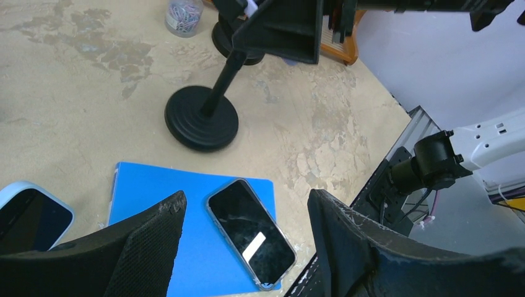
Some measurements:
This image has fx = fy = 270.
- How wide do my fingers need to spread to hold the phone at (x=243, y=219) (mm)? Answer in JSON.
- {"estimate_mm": 72}
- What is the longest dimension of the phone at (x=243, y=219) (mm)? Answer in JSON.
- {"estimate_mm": 148}
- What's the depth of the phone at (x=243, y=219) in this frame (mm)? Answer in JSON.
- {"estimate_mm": 376}
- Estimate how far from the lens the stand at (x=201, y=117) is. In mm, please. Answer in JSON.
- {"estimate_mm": 406}
